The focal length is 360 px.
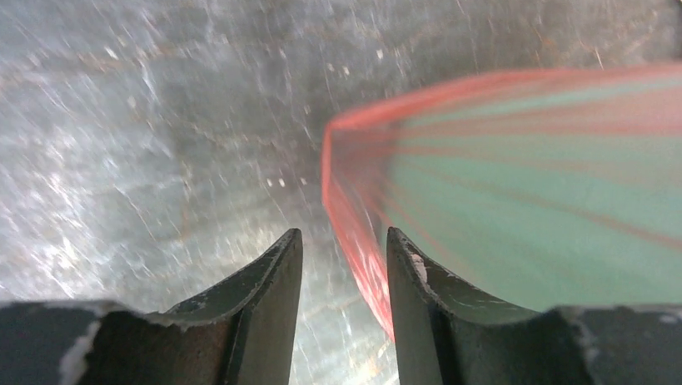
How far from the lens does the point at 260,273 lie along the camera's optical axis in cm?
9.6

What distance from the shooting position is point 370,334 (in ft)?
0.900

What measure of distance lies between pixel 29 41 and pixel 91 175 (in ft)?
0.191

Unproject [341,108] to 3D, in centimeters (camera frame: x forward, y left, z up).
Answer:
(22.0, -0.1, 5.2)

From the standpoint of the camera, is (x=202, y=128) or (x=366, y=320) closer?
(x=202, y=128)

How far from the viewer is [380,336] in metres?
0.280

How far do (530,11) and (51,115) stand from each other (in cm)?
32.0

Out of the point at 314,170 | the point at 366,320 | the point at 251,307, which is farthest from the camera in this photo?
the point at 366,320

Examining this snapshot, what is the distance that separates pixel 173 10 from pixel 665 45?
50.0 centimetres

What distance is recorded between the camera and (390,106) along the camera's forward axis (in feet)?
0.777

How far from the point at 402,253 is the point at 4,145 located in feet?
0.553

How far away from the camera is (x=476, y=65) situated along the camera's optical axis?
26.5 cm

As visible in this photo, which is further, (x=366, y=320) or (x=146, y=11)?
(x=366, y=320)

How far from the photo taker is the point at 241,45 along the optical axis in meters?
0.185

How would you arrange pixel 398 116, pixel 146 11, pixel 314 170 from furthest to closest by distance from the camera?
pixel 398 116
pixel 314 170
pixel 146 11

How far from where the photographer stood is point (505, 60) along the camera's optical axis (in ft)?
0.912

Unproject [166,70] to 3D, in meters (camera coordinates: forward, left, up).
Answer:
(0.172, 0.083, 0.059)

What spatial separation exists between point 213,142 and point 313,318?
5.30 inches

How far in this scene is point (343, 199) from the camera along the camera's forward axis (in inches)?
9.28

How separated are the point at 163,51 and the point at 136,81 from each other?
0.019m

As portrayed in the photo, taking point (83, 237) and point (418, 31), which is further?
point (418, 31)

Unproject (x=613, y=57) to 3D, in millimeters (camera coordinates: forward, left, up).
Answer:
(347, -270, 134)

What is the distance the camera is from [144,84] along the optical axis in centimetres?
17.0
